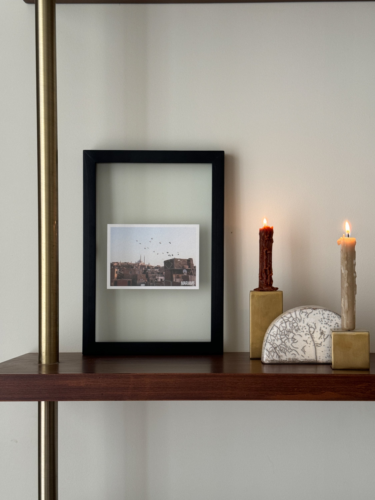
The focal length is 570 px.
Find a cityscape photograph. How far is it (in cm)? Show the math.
Pixel: (153, 256)
Edge pixels: (108, 256), (198, 256)
Size in the image = 198 - 108 = 90 px
Real size ≈ 14.8 cm
Depth = focal length × real size / size in the image = 570 × 14.8 / 90 = 93.7 cm
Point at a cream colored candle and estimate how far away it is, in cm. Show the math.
Pixel: (348, 280)
Edge pixels: (347, 221), (348, 329)
Size in the image = √((348 - 347)² + (329 - 221)²) = 108 px
Real size ≈ 15.6 cm
Depth = focal length × real size / size in the image = 570 × 15.6 / 108 = 82.3 cm
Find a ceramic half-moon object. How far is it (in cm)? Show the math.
Pixel: (300, 336)
Edge pixels: (261, 352), (340, 320)
Size in the image = √((340 - 261)² + (352 - 320)²) = 85 px
Real size ≈ 12.8 cm
Depth = focal length × real size / size in the image = 570 × 12.8 / 85 = 85.8 cm
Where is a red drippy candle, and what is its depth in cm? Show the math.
Pixel: (265, 258)
Edge pixels: (265, 219), (265, 291)
Size in the image = 291 - 219 = 72 px
Real size ≈ 11.3 cm
Depth = focal length × real size / size in the image = 570 × 11.3 / 72 = 89.5 cm
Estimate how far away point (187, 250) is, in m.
0.947
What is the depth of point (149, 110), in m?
0.970
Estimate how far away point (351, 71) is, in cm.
96.8
